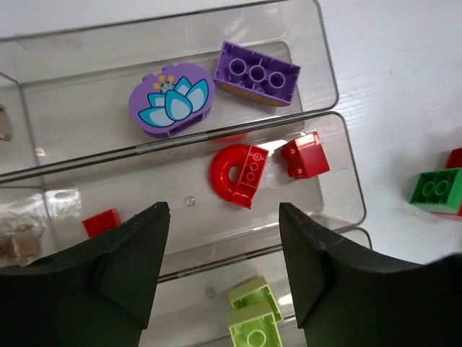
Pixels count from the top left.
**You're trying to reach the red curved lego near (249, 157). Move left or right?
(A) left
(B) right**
B

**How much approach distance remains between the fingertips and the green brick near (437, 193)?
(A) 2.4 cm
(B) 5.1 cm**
B

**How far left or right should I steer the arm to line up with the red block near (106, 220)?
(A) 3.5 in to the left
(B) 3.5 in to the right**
A

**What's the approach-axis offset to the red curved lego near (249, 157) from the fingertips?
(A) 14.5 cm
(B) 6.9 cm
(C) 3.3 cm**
B

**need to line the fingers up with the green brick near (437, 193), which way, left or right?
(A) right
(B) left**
A

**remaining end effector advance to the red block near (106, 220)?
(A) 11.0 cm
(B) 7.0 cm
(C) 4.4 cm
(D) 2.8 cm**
D

